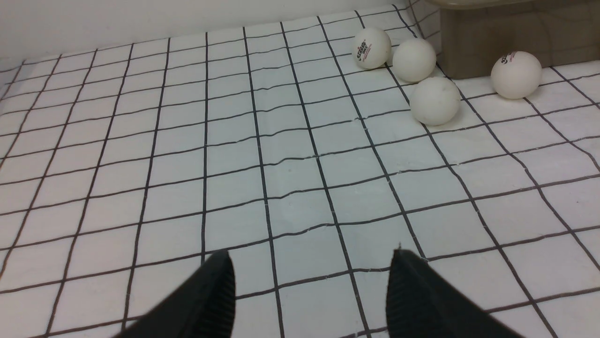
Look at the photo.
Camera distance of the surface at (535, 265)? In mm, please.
258 millimetres.
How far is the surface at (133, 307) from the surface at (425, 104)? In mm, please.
263 millimetres.
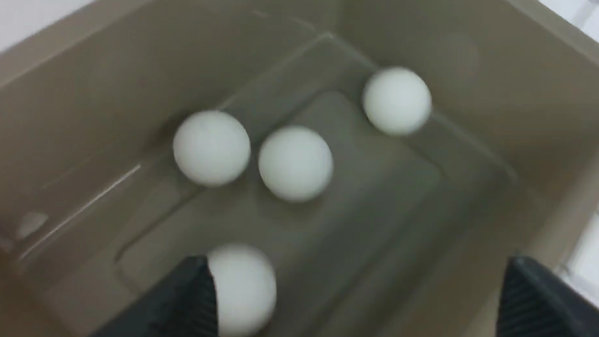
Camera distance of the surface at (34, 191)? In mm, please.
290 millimetres.
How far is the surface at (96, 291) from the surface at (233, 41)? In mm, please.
151 millimetres.
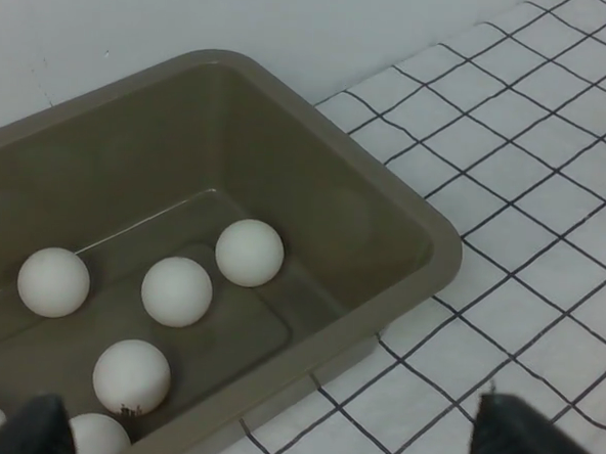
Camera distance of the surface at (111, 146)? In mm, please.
539 millimetres.
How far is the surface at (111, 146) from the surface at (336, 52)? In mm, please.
195 millimetres.
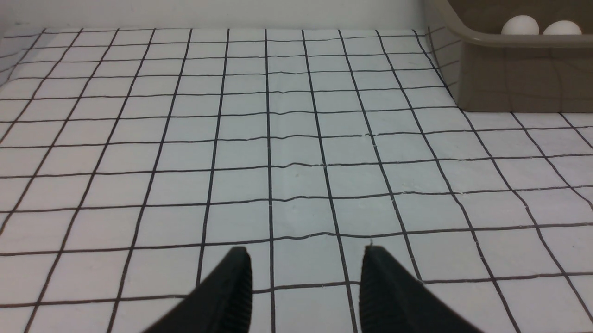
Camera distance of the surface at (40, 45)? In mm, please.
517 millimetres.
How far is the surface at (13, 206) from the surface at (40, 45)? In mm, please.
289 millimetres.
